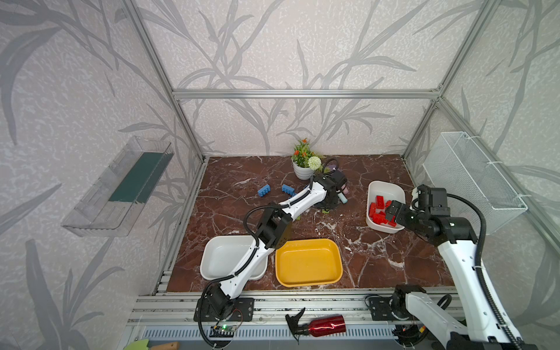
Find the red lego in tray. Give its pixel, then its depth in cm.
(379, 203), 100.4 cm
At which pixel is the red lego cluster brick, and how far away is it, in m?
(373, 206), 1.035 m
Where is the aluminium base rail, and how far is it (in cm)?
(271, 309), 76.4 cm
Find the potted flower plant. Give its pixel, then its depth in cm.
(304, 160), 102.0 cm
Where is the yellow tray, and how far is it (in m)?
(306, 262), 0.846 m
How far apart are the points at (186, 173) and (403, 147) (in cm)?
120.4
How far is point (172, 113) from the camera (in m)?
1.000
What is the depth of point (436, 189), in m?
0.551
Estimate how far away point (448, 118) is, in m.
0.897
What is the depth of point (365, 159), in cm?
121.8
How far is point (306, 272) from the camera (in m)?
0.834
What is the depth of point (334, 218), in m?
0.987
